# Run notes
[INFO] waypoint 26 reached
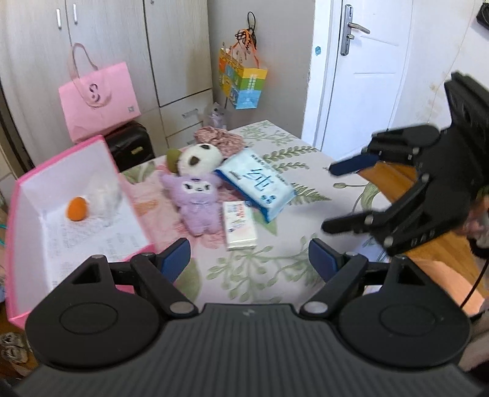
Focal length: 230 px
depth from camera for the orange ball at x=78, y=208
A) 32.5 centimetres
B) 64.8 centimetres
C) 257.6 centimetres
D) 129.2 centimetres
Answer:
A)
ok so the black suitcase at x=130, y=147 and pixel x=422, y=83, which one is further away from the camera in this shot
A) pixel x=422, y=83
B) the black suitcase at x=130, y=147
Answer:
A)
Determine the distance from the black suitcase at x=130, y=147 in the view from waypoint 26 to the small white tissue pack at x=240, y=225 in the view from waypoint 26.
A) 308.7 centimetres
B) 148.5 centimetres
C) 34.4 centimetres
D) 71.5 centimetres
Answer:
D)
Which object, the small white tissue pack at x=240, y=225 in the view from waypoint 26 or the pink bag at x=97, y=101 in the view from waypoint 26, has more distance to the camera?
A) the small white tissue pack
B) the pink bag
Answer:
B)
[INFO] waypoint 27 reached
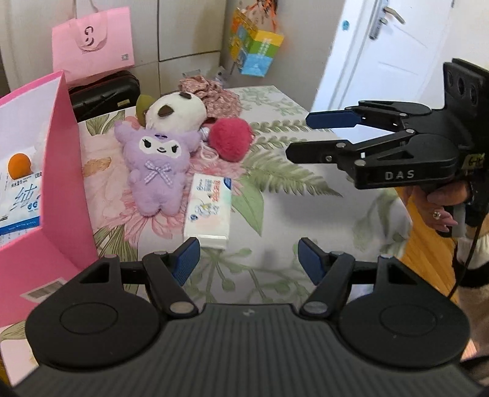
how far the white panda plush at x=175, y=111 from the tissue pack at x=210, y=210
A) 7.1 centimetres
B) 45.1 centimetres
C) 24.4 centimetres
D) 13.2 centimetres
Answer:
D)
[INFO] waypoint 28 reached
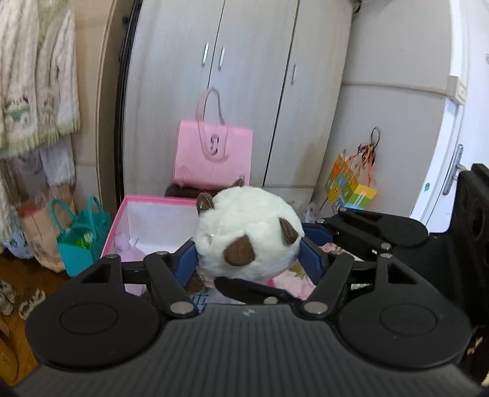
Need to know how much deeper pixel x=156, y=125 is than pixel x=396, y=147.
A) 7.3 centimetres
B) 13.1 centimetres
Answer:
B)
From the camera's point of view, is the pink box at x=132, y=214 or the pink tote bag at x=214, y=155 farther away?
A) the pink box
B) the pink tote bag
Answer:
B)
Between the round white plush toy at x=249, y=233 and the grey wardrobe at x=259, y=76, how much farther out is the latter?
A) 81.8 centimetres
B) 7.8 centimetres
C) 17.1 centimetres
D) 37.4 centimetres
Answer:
A)
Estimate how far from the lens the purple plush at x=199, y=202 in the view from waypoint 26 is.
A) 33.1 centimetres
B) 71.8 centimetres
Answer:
A)
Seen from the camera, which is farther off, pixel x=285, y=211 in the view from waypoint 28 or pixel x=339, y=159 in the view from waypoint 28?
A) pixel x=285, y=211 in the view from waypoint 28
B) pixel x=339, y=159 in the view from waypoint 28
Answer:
B)
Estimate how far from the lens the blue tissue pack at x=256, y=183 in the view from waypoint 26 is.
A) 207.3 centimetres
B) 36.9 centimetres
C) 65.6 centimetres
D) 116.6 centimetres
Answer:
B)
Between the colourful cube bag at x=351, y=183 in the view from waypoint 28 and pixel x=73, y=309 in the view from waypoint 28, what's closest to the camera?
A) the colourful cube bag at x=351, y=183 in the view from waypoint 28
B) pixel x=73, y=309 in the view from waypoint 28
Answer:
B)
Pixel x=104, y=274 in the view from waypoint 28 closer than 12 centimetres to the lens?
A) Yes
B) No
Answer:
A)
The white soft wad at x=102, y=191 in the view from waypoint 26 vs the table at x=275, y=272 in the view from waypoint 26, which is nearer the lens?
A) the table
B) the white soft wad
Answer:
A)
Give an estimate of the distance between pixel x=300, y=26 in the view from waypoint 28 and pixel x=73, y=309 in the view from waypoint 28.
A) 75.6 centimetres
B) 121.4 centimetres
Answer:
B)
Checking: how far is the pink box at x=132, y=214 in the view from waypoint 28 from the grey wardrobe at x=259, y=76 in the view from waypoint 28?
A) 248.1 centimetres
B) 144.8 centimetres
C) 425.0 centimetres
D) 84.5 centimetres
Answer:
D)
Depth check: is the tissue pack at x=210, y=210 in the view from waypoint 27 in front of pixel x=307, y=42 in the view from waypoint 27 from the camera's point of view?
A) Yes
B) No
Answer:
A)
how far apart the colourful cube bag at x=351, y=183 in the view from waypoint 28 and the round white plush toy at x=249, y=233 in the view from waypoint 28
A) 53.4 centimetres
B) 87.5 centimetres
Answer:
B)
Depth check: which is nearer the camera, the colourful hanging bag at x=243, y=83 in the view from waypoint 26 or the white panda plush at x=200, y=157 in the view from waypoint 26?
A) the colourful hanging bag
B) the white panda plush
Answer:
B)
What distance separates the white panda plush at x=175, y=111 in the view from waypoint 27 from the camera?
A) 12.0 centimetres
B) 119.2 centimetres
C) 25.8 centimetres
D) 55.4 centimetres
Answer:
C)
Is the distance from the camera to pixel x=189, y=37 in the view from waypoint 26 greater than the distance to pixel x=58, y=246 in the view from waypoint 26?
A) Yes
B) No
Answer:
A)
